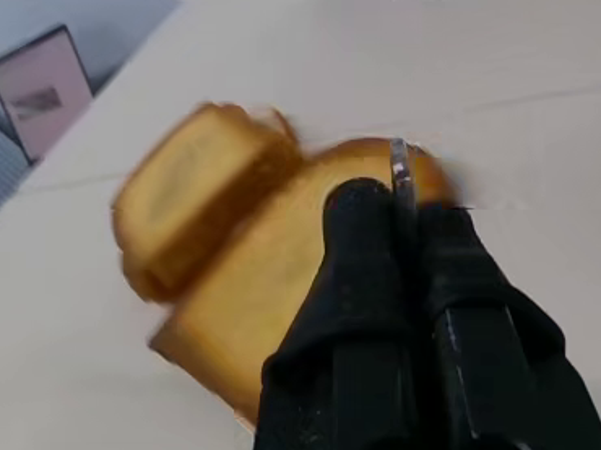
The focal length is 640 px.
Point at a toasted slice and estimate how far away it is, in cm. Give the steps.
Location: (234, 317)
Endpoints: (201, 383), (383, 140)
Apparent span = √((383 - 201)² + (383 - 140)²) = 304 px
Real span ≈ 13.6 cm
Depth = focal length × real span / apparent span = 640 × 13.6 / 304 = 28.6 cm
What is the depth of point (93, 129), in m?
0.668
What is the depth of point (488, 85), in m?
0.322
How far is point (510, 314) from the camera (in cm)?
7.0
